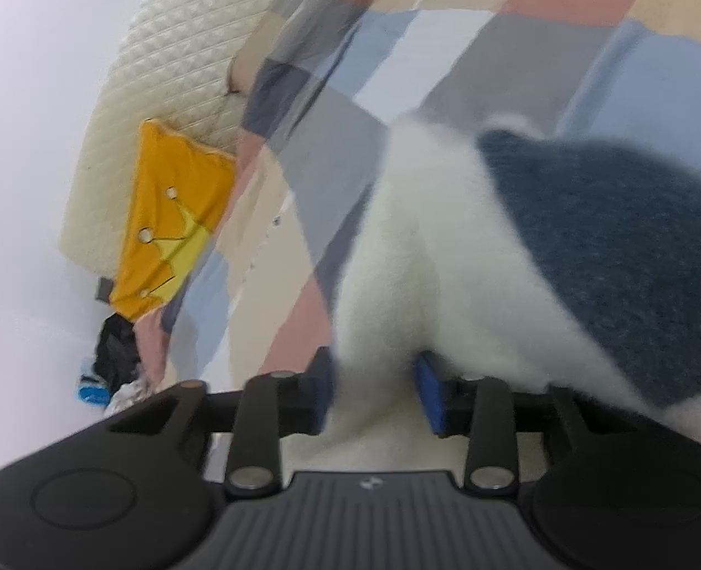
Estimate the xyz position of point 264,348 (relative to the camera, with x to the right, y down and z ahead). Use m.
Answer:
(-0.105, 0.077, 0.488)

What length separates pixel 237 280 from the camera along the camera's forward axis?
0.706 metres

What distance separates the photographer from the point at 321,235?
1.456ft

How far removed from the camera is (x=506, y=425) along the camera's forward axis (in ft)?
0.240

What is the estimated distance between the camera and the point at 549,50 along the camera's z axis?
23.9cm

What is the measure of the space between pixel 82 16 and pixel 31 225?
77.6 centimetres

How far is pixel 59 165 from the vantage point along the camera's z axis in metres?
1.083

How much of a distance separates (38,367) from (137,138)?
106.2cm

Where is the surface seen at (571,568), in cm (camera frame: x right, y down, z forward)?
(2.7, 3.7, 3.7)

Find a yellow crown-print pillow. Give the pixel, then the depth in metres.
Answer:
[179,218], 1.025 metres

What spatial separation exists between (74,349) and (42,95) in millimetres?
1052

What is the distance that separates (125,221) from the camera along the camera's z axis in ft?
3.807

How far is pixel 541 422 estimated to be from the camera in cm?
7.9

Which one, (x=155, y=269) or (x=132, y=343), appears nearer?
(x=155, y=269)

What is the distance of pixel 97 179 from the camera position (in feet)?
3.525

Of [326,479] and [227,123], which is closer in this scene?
[326,479]

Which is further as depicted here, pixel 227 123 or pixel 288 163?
pixel 227 123

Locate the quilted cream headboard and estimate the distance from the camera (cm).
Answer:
(173,30), 87.9 cm

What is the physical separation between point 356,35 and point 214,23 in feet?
1.739
